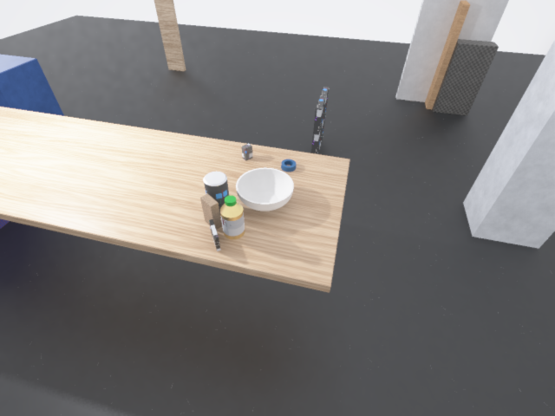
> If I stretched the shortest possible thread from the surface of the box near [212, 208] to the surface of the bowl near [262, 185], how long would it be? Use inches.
~3.3 in
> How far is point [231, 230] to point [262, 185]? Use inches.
~9.5 in
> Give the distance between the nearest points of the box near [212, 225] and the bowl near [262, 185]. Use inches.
~4.3 in
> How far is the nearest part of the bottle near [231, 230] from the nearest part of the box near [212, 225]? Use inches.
~0.8 in
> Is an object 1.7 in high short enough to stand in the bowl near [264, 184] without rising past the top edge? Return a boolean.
true
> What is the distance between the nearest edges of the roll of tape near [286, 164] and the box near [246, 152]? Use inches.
~4.6 in
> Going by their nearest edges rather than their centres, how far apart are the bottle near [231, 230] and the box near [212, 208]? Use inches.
~0.4 in
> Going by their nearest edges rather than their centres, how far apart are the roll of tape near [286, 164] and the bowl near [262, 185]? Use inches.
~3.3 in
